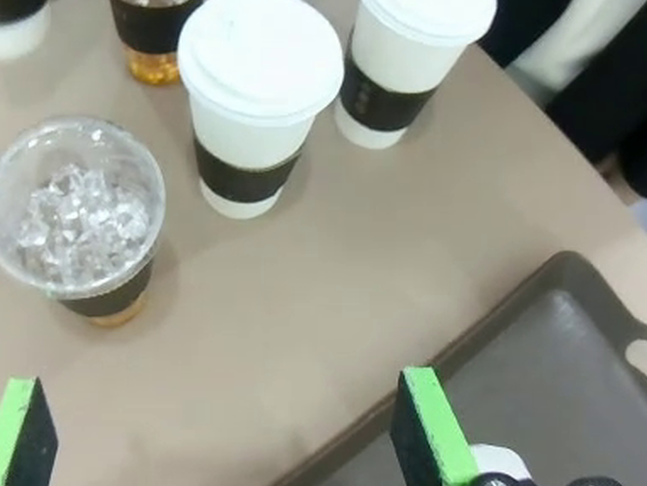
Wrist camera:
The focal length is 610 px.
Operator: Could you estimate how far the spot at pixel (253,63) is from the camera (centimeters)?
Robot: 30.3 centimeters
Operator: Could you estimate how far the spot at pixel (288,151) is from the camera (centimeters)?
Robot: 36.2 centimeters
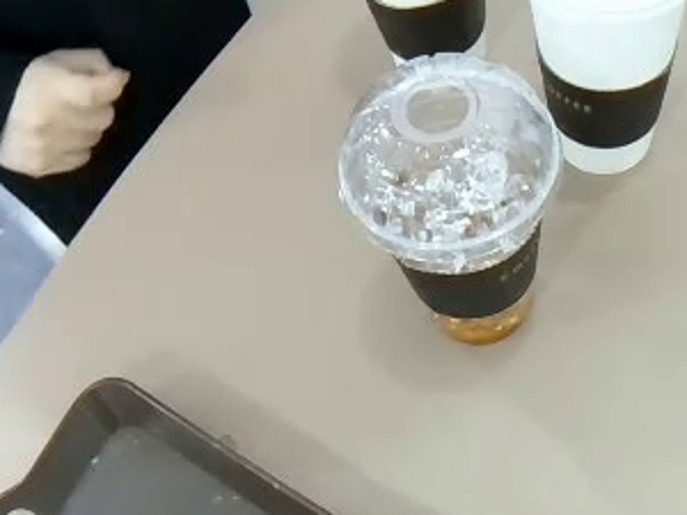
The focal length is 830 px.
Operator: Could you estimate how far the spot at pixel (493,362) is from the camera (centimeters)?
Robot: 44.9 centimeters
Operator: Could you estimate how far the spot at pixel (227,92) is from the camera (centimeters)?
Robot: 58.3 centimeters
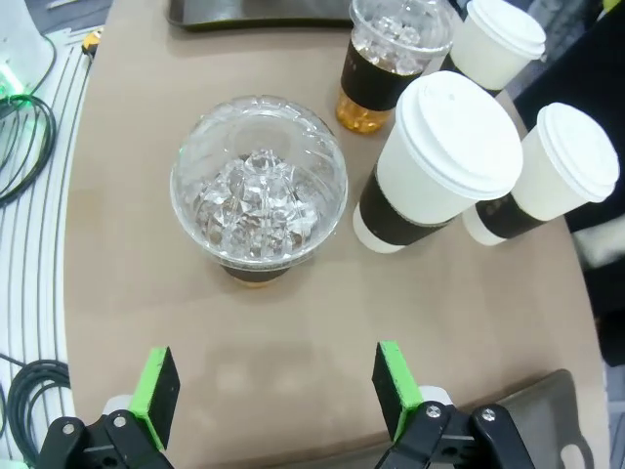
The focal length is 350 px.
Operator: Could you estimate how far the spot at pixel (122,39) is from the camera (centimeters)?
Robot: 37.6 centimeters
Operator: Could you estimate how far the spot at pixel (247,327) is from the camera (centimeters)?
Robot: 29.0 centimeters
